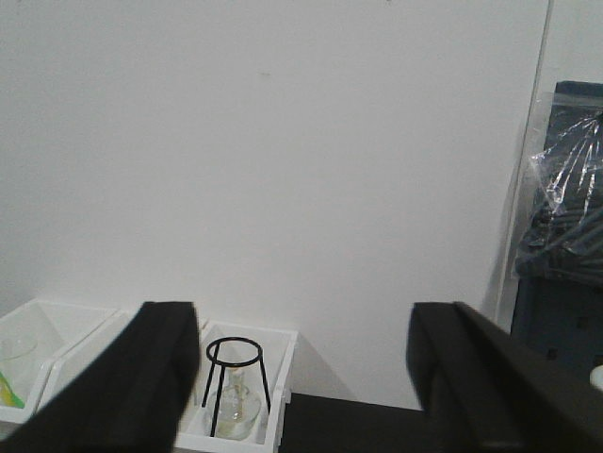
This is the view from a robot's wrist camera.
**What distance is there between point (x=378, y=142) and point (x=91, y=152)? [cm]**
46.3

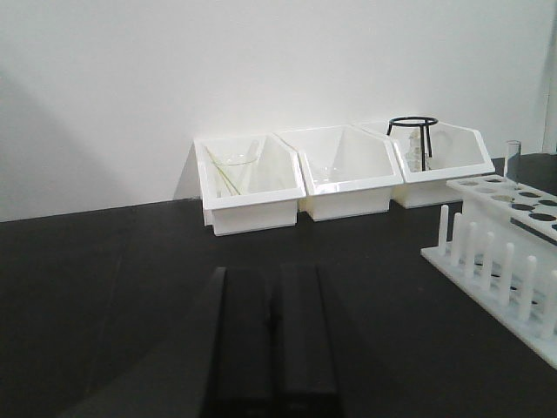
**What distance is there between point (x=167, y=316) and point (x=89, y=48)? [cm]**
50.4

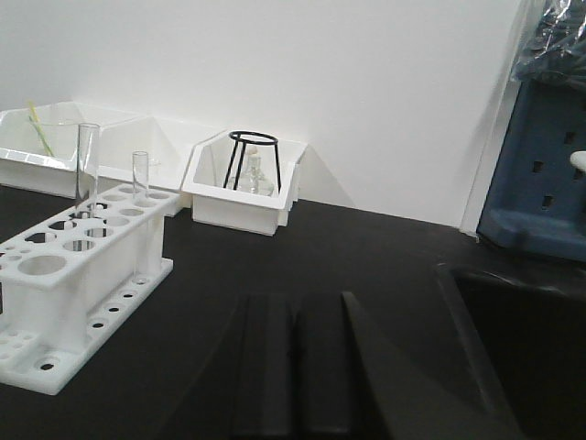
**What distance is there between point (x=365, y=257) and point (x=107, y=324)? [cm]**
37.6

